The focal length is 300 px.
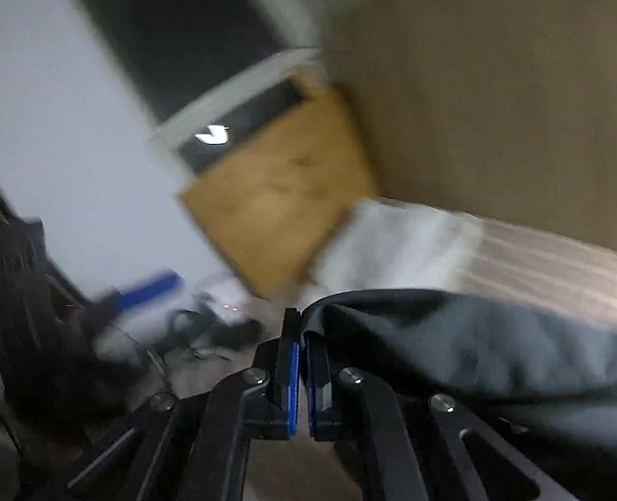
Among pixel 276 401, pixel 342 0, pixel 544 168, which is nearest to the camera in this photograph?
pixel 276 401

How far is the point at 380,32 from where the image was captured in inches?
15.89

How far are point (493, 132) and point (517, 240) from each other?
16.7 centimetres

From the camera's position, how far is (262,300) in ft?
1.998

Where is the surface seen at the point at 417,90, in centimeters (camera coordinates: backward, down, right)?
(-42.7, -26.9, 18.7)

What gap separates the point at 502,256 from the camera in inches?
14.76

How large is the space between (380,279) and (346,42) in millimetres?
457

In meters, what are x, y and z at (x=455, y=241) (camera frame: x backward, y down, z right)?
(-0.412, -0.013, 0.223)

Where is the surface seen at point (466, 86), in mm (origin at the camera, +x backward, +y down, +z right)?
(-340, -236, 233)

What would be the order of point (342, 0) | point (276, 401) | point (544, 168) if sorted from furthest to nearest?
1. point (342, 0)
2. point (544, 168)
3. point (276, 401)

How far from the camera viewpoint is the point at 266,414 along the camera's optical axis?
0.072 m

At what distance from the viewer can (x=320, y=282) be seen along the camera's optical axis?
0.541 meters

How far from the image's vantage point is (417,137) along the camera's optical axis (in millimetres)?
493

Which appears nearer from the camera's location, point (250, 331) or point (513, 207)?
point (513, 207)

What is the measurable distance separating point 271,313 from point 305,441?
276 millimetres

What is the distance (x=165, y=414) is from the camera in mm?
64

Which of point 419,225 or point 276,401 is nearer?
point 276,401

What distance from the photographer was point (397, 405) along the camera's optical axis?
0.068 metres

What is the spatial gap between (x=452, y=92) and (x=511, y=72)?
11.5 cm

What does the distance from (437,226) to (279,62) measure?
1.388ft

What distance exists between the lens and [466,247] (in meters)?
0.394

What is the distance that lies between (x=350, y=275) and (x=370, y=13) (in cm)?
47.0

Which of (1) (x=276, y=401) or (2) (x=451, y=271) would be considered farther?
(2) (x=451, y=271)
